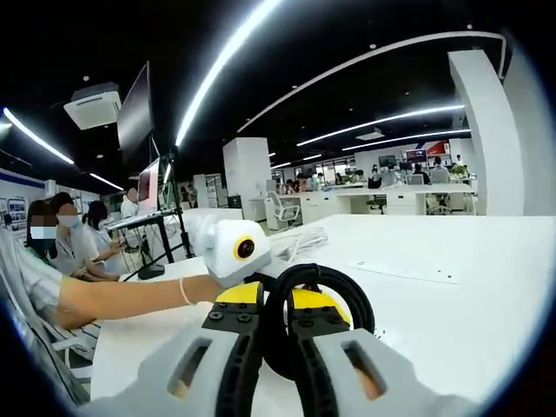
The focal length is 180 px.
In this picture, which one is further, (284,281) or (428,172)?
(428,172)

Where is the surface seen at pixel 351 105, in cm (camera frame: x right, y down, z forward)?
(164.4, -223.5, 335.3)

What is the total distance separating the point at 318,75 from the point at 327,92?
633 mm

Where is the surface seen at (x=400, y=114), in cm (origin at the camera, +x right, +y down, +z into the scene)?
(299.0, -223.5, 324.5)

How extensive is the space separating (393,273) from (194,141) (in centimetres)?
542.9

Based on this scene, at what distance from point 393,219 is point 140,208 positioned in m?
1.320

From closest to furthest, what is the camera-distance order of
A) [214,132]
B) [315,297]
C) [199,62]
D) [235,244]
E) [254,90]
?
1. [315,297]
2. [235,244]
3. [199,62]
4. [254,90]
5. [214,132]

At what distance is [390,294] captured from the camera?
25.7 cm

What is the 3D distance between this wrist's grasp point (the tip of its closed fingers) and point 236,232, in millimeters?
88

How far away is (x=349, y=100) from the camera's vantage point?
123.34 inches

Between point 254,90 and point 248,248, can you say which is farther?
point 254,90

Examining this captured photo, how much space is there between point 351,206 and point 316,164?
2.577 m

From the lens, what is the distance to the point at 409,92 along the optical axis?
232.5 centimetres

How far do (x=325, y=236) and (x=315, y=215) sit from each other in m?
2.340

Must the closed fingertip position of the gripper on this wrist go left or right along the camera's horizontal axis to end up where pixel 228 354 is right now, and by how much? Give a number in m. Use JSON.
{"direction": "left", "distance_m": 0.028}

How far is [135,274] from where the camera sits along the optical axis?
0.463 meters

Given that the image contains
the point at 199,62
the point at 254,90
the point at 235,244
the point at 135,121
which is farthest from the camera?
the point at 254,90

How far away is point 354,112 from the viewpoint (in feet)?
12.092

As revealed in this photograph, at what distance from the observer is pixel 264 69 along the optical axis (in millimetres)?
2203

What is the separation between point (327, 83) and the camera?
261.1 cm

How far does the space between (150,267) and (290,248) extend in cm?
47.0

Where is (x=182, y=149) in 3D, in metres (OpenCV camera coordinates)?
(-2.891, -1.750, 4.894)

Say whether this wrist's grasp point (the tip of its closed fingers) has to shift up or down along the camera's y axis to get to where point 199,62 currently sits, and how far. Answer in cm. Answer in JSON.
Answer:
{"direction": "up", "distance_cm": 199.8}

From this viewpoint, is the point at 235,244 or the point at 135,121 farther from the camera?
the point at 135,121

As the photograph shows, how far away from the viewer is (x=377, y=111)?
3443 mm

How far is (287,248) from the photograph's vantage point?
0.524 meters

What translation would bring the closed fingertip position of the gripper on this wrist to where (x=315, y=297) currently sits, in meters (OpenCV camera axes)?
(0.011, -0.004, -0.035)
